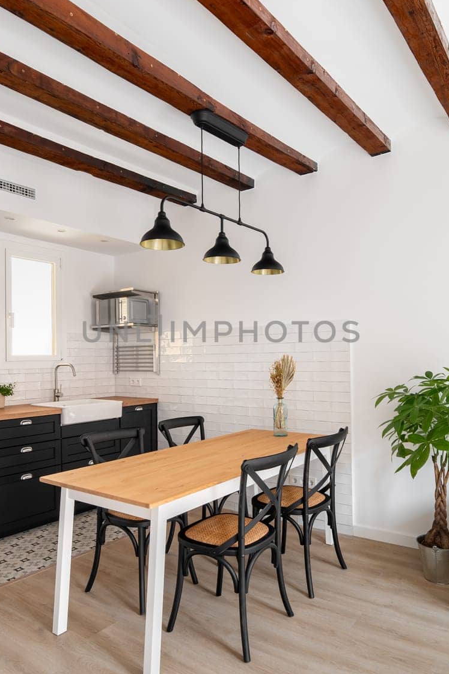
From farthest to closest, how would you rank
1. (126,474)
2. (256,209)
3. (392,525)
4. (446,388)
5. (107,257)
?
1. (107,257)
2. (256,209)
3. (392,525)
4. (446,388)
5. (126,474)

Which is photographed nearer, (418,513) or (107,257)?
(418,513)

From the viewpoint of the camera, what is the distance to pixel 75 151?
3827mm

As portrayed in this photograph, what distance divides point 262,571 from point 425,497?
1245mm

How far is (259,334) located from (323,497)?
1.58 metres

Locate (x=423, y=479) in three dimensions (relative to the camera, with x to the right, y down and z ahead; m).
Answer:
(1.37, 0.98, 3.67)

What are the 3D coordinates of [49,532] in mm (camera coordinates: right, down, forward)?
(-1353, 1509, 4081)

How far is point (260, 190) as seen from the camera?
4.52 meters

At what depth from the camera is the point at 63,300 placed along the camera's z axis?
515 cm

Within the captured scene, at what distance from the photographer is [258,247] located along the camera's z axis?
4.57 meters

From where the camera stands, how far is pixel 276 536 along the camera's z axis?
2.74 metres

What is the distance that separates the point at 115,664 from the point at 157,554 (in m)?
0.62

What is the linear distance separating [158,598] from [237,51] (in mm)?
2708

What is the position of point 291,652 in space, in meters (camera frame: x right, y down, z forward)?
(0.31, 1.45, 2.46)

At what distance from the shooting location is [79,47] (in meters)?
2.42

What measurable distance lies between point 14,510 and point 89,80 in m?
3.09

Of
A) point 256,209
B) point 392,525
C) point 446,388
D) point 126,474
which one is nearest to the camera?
point 126,474

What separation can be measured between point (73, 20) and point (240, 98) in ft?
4.17

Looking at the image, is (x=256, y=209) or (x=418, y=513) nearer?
(x=418, y=513)

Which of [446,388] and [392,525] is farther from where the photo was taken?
[392,525]

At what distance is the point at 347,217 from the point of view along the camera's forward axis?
4047 mm

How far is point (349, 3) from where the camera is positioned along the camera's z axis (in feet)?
7.94

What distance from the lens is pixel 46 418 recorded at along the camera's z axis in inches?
166
